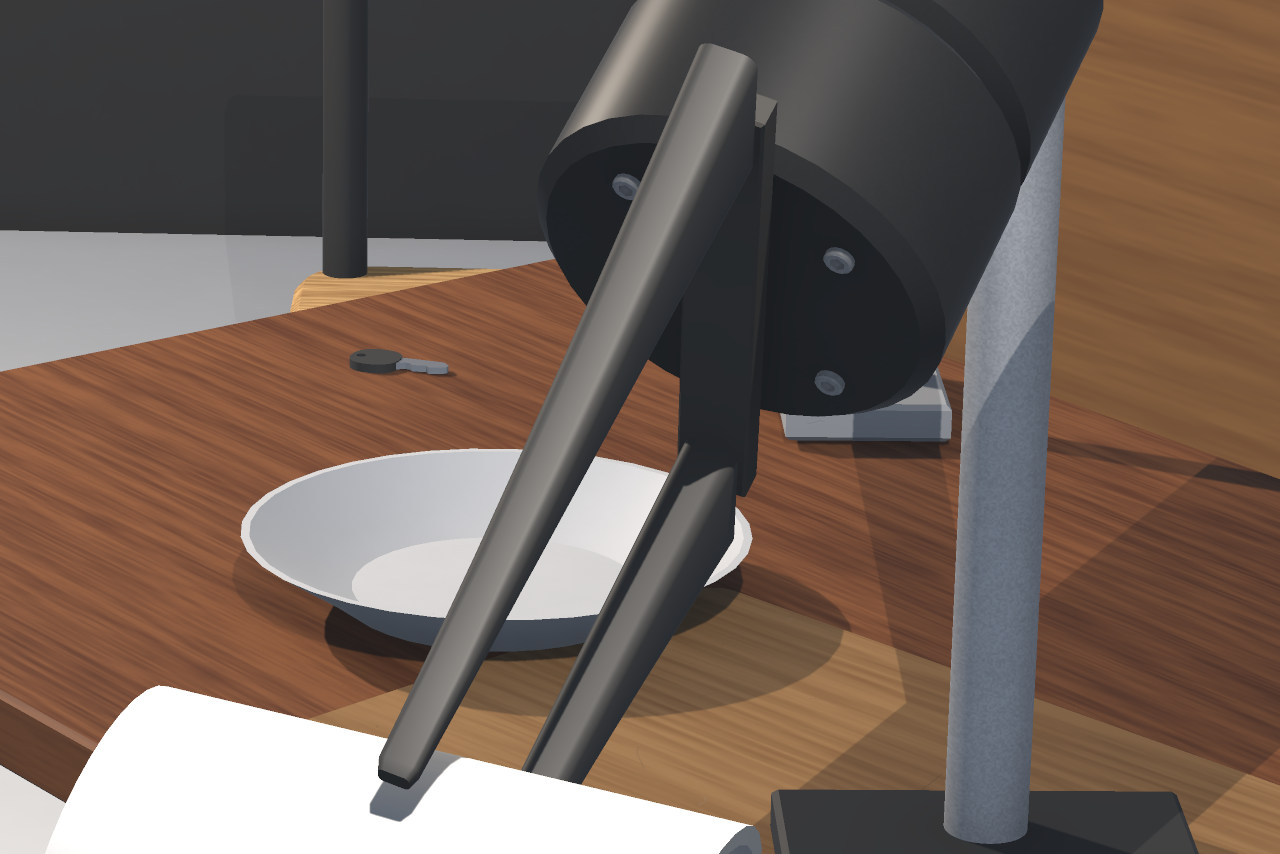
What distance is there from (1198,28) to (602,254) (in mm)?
1263

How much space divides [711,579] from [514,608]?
7.4 cm

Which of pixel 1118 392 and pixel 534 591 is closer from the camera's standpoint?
pixel 534 591

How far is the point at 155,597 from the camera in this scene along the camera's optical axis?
1.671 m

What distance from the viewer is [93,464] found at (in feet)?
5.925

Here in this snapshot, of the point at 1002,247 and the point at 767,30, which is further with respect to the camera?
the point at 1002,247

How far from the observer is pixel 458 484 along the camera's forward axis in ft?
5.692

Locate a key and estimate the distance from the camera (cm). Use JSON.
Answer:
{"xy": [392, 362], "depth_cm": 192.3}

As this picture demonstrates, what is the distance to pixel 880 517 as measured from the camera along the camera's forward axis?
176.9 cm

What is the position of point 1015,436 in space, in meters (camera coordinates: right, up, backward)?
(0.110, -0.003, -1.396)

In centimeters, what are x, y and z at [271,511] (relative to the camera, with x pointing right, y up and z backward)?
(-13.0, -3.0, -168.4)

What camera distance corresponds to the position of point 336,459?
1.818m

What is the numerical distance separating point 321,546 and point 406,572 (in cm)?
3.2

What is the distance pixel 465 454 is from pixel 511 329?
24.4 centimetres

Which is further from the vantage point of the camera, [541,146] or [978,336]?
[541,146]

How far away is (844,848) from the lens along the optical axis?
4.694 feet

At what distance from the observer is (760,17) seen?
76.8 centimetres

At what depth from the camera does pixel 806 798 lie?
1.467 meters
